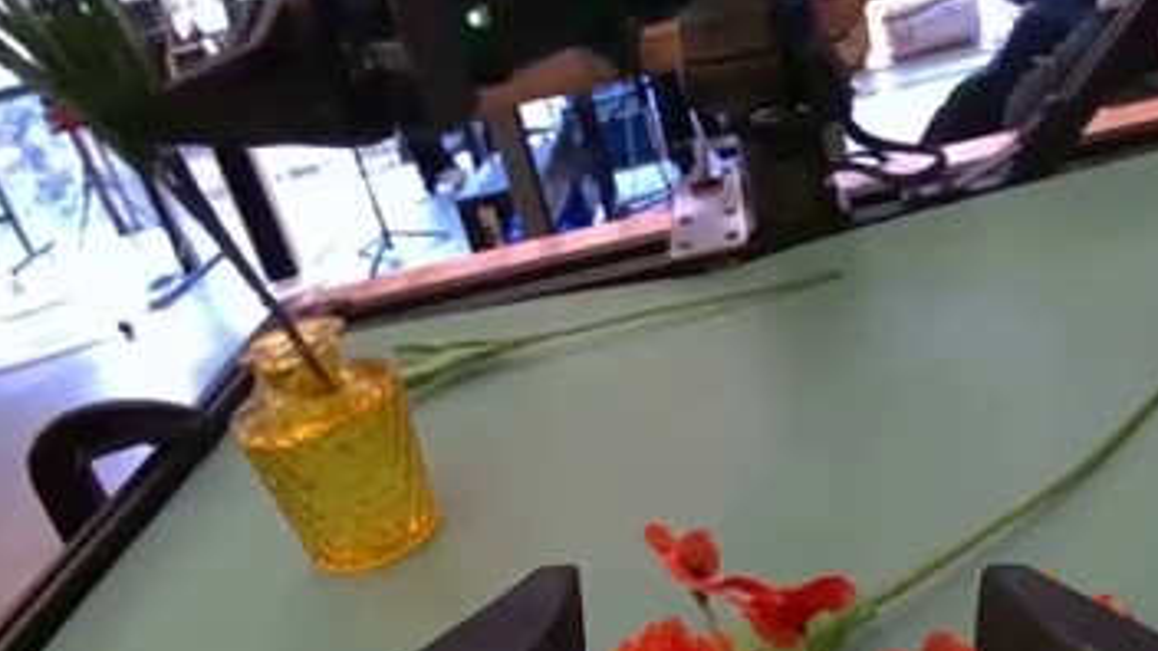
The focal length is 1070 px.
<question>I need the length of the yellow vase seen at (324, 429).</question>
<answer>3.7 in</answer>
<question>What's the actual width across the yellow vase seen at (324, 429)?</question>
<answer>2.5 in</answer>
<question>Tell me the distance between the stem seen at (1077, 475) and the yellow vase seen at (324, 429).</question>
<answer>11.6 in</answer>
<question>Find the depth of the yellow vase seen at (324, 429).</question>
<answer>17.1 in</answer>
